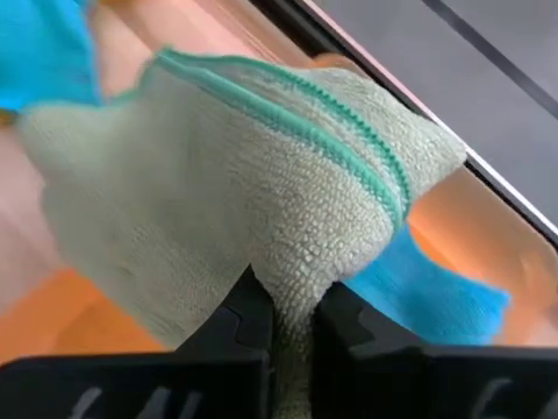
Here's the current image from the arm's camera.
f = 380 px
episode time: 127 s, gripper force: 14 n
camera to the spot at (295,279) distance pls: 7.9 centimetres
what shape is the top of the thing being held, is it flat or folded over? it's folded over and bunched, narrowing down to where it's pinched.
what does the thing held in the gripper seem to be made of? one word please fabric
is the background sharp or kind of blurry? the background is kind of blurry.
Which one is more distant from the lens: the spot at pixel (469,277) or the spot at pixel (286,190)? the spot at pixel (469,277)
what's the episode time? the episode time is 127 s.
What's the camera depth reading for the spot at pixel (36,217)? 22.8 centimetres
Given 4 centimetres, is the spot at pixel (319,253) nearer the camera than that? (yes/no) no
